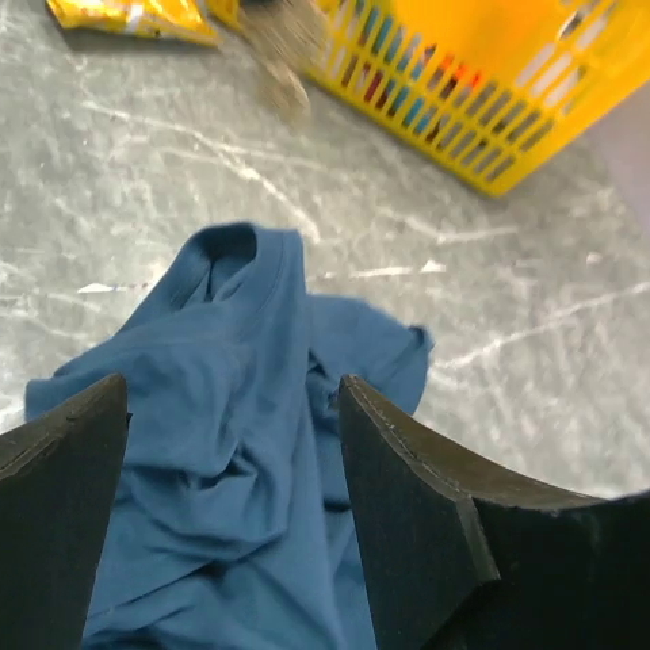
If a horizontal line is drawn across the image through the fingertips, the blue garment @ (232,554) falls below it.
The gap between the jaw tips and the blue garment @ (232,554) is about 0.149 meters.
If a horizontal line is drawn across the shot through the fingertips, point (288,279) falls above it.
